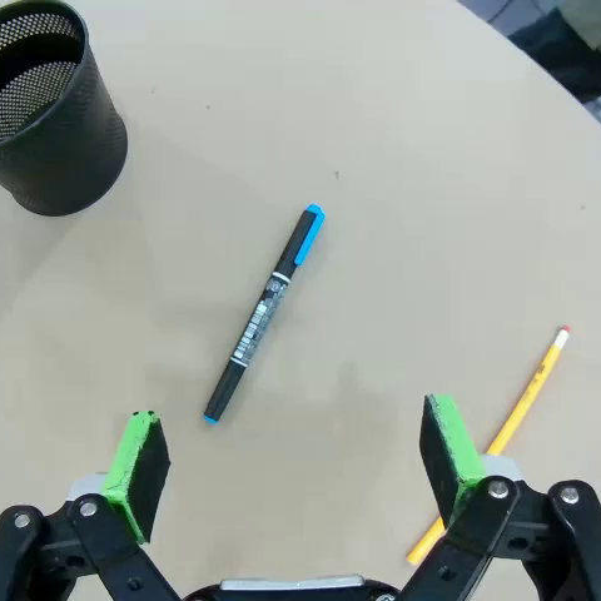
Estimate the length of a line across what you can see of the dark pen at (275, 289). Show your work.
Physical size ≈ 13.2 cm
Edges: (207, 421), (318, 207)
Apparent size = √((318 - 207)² + (421 - 207)²) = 241 px
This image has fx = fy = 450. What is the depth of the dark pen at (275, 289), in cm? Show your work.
Depth = focal length · physical size / apparent size = 450 · 13.2 / 241 = 24.6 cm
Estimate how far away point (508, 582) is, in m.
0.258
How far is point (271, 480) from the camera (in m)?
0.242
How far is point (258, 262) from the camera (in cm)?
25.2
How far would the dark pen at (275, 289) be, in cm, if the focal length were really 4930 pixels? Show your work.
Depth = focal length · physical size / apparent size = 4930 · 13.2 / 241 = 270.0 cm
